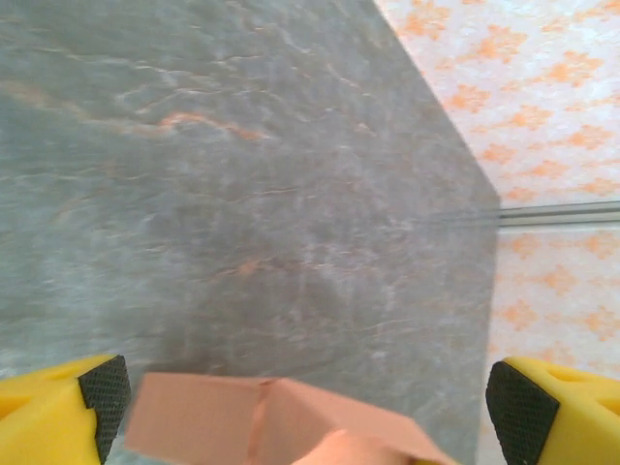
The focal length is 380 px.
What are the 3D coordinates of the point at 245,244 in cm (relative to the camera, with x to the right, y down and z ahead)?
(-4.5, 0.8, 28.5)

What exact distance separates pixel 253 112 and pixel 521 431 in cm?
26.8

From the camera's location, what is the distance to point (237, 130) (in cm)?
28.3

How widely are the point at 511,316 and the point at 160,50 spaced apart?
2.411 ft

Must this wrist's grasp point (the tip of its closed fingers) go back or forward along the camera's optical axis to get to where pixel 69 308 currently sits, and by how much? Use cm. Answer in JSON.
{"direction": "forward", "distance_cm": 10.4}

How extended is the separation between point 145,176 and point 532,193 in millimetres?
719

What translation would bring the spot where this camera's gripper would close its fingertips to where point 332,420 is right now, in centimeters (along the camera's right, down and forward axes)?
(1.0, 4.0, 5.8)

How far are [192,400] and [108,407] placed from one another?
0.11 m

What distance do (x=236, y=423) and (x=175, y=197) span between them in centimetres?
14.3

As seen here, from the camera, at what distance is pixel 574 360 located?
0.62 m

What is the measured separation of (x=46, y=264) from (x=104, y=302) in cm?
3.5

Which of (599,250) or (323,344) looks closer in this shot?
(323,344)

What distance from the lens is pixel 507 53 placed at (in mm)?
459

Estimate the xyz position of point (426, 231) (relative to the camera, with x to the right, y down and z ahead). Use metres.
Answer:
(0.162, -0.003, 0.508)

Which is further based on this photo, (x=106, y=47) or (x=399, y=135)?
(x=399, y=135)

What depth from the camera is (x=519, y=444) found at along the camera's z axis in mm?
81

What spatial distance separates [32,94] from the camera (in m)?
0.19

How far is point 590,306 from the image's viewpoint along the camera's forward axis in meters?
0.64

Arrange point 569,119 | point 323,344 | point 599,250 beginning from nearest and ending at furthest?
point 323,344
point 569,119
point 599,250

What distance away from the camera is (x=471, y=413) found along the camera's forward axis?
0.60 meters

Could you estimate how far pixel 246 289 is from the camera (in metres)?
0.28

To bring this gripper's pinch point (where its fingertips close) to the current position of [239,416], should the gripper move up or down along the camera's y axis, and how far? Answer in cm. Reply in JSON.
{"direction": "down", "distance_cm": 4.4}

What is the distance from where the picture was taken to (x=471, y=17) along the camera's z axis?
1.409ft

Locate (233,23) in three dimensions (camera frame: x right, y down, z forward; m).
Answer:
(-0.053, -0.157, 0.283)

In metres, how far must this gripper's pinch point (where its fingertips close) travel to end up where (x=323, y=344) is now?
0.26

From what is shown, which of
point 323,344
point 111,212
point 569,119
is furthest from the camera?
point 569,119

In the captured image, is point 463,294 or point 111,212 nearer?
point 111,212
